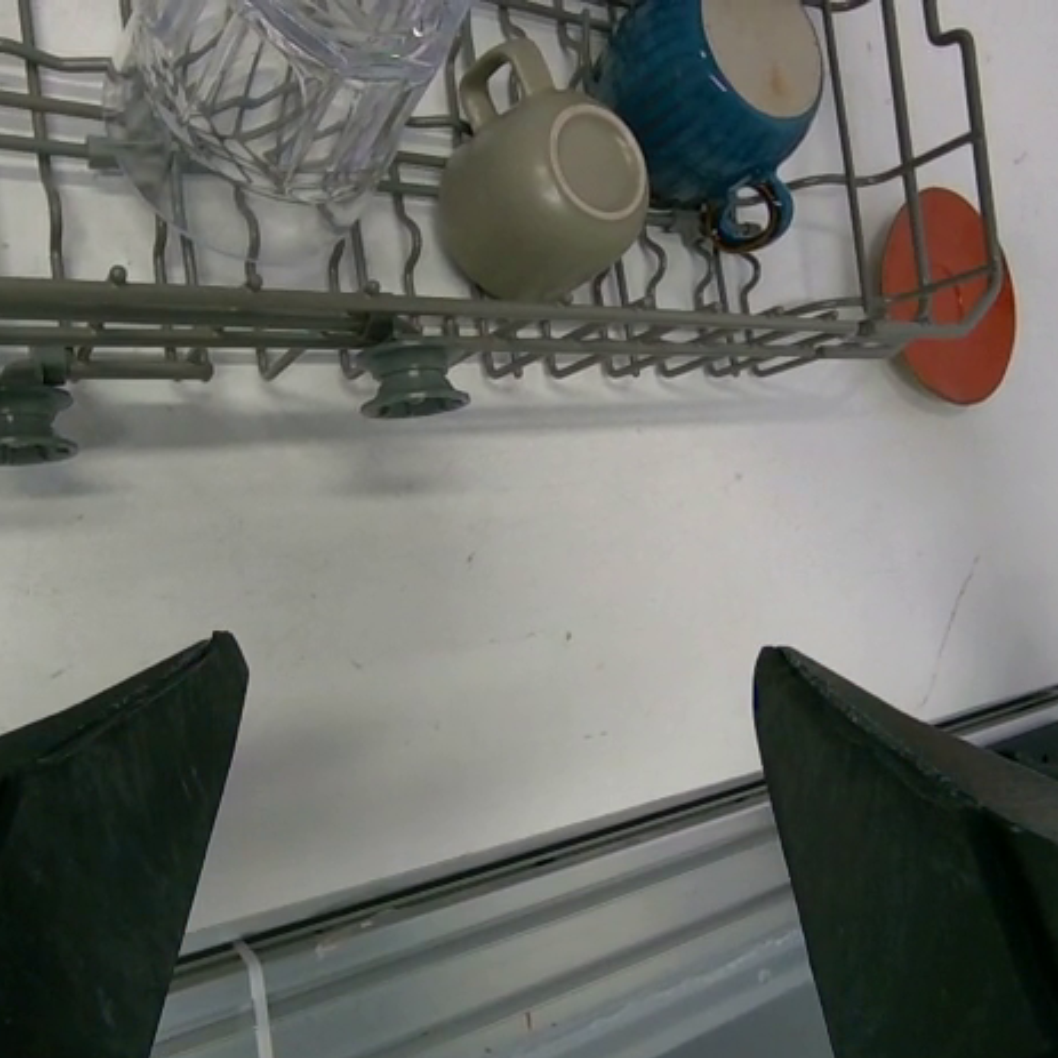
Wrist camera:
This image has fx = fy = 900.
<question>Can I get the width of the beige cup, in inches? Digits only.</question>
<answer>2.8</answer>
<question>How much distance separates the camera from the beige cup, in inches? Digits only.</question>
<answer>11.5</answer>
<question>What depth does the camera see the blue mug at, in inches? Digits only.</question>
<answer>12.7</answer>
